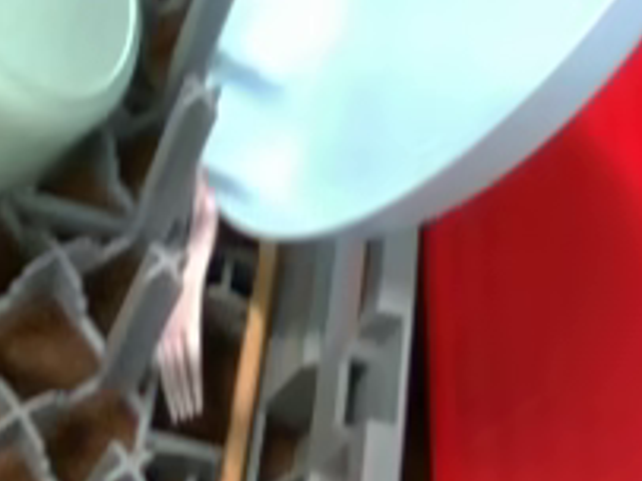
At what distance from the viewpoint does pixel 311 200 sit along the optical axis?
0.291 meters

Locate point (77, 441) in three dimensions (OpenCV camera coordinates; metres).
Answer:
(-0.076, 0.062, 0.311)

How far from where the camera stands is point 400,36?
0.321m

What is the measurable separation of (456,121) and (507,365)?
0.135 meters

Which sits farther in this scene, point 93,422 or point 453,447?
point 453,447

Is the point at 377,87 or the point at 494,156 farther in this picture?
the point at 377,87

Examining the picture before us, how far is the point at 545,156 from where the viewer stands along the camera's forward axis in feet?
1.422

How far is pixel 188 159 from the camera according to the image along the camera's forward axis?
0.966 feet

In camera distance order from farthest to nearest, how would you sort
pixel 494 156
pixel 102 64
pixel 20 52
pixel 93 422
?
pixel 93 422, pixel 102 64, pixel 20 52, pixel 494 156

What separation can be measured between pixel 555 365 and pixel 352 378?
13.7 cm

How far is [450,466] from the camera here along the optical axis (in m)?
0.354

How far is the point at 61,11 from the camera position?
278 mm

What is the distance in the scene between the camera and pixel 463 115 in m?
0.275

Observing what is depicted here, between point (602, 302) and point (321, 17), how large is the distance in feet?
0.524

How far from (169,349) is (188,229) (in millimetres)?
43

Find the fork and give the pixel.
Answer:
(191,302)

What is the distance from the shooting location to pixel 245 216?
29.8 cm

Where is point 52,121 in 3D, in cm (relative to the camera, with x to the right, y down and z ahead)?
(-7.1, -3.1, 27.1)
